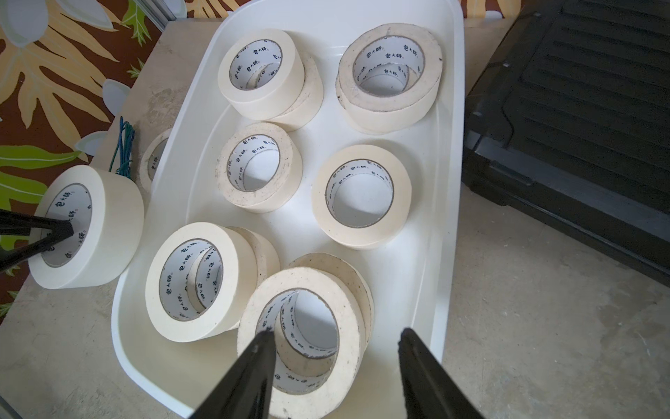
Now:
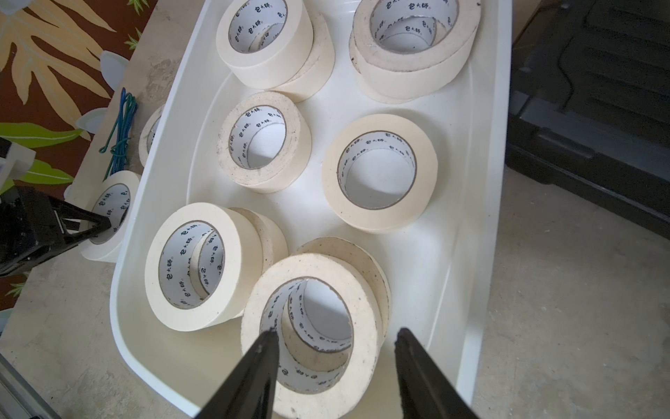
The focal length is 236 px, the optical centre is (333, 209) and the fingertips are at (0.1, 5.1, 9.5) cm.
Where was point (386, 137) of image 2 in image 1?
[367, 164]
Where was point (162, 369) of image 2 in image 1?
[161, 378]
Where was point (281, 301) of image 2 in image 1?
[274, 312]
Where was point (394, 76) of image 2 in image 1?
[373, 114]
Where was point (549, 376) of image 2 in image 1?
[511, 373]
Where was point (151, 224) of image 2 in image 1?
[154, 243]
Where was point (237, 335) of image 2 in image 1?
[233, 344]
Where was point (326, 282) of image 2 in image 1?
[315, 293]
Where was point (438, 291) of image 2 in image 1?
[414, 299]
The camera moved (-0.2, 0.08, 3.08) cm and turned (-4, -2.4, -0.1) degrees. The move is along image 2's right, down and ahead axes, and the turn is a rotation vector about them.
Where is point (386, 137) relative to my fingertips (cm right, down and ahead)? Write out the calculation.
In image 1: (367, 164)
Lens distortion: small
Corrected for the turn = (367, 164) rotated by (4, 2.4, 0.1) degrees = (378, 146)
Parallax in y = 146 - 137 = 9 px, too small to triangulate
Depth by eye ≈ 25.3 cm
Right of the camera ≈ 5.7 cm
Down from the camera ≈ -7.2 cm
From the fingertips = (right, down, depth) - fingertips = (5.7, -7.2, 25.3) - (0.1, 5.1, 9.5) = (5.6, -12.3, 15.8) cm
If I closed now, would that point be between the fingertips? no
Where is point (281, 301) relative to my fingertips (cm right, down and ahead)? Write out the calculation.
In image 1: (274, 312)
Lens distortion: small
Corrected for the turn = (274, 312) rotated by (4, 2.4, 0.1) degrees = (286, 292)
Parallax in y = 292 - 301 = -9 px, too small to triangulate
Depth by eye ≈ 22.3 cm
Right of the camera ≈ -4.9 cm
Down from the camera ≈ 8.2 cm
From the fingertips = (right, down, depth) - fingertips = (-4.9, 8.2, 22.3) - (0.1, 5.1, 9.5) = (-5.0, 3.1, 12.8) cm
If I closed now, would that point be between the fingertips? no
